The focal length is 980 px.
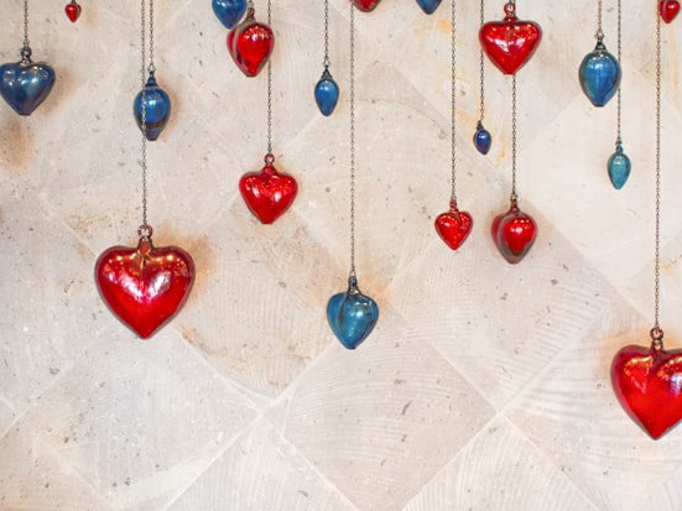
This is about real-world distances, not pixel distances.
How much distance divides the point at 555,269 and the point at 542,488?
16.6 inches

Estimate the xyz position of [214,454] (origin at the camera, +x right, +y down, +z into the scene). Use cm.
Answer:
(-24, 38, 188)

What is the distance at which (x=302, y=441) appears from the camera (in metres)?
1.89

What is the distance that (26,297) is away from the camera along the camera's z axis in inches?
72.8

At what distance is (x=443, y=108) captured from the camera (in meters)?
1.88

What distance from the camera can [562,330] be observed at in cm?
190

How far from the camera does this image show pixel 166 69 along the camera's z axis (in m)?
1.85

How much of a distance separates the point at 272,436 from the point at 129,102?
0.69 metres

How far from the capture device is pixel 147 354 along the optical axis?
6.13 feet

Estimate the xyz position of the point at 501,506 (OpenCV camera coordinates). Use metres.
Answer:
(0.31, 0.48, 1.91)

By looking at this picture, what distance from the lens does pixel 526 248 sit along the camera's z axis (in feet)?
5.98

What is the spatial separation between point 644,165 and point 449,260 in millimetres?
423

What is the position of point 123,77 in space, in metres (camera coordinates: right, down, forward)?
(-0.41, -0.34, 1.85)

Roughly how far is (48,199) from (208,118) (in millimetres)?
339

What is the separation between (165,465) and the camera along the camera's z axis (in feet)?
6.16

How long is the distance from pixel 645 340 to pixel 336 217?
647mm

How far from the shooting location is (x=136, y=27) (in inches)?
72.5

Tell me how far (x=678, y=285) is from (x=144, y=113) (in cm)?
107
